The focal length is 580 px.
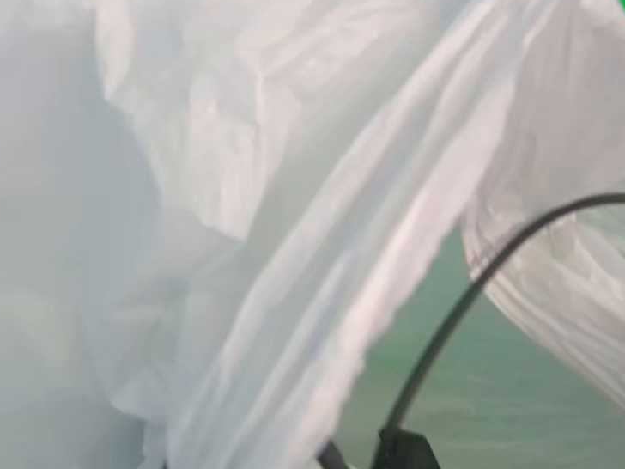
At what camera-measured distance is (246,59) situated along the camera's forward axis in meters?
0.106

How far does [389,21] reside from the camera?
107 millimetres

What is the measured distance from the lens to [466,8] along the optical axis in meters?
0.102

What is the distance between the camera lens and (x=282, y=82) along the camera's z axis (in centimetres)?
10.4

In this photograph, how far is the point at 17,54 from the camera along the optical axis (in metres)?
0.114

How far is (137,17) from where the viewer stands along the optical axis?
0.363 feet

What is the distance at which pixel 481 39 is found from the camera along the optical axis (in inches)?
3.94

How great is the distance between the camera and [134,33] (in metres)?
0.109

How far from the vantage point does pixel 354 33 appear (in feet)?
0.352
